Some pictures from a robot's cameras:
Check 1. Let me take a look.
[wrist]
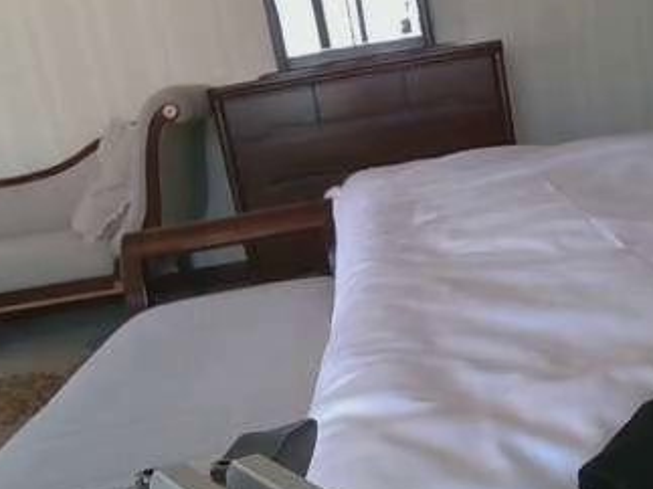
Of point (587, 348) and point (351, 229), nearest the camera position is point (587, 348).
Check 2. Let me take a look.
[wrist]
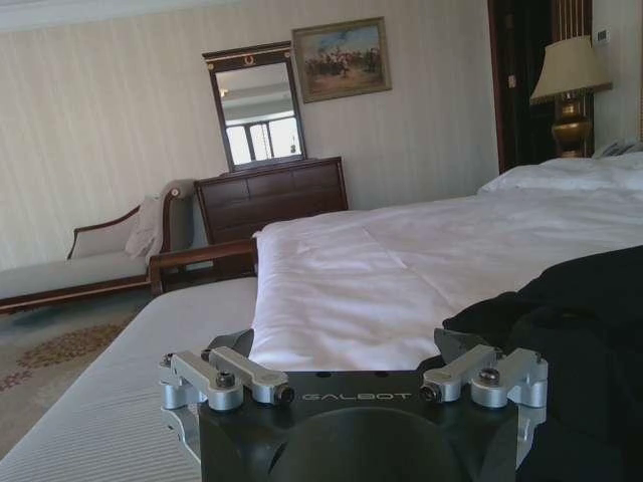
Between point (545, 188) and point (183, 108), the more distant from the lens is point (183, 108).
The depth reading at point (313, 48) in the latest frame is 340.5 centimetres.
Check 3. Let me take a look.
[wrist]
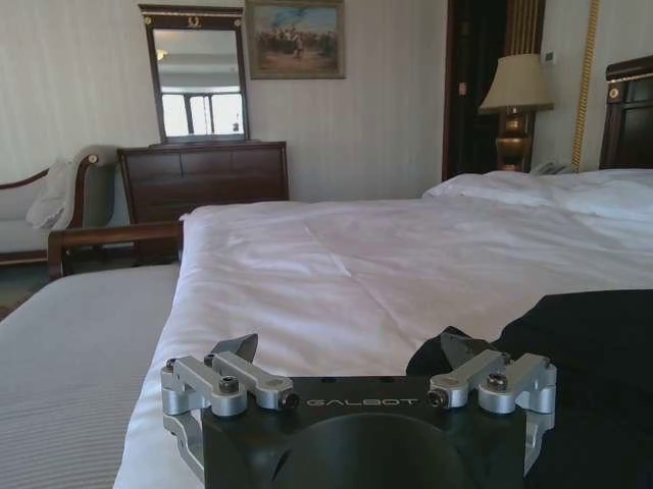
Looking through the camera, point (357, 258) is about 80.4 centimetres away.
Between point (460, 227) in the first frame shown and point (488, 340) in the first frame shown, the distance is 44.5 centimetres.
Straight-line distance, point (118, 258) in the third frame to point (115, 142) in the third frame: 91.9 centimetres.
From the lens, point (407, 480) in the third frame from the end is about 42.9 centimetres away.
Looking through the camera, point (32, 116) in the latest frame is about 295.3 centimetres away.
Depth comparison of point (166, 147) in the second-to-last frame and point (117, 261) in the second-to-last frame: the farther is point (166, 147) in the second-to-last frame.
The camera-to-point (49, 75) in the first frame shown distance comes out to 370.3 centimetres.
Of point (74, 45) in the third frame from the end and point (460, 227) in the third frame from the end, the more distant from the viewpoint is point (74, 45) in the third frame from the end.
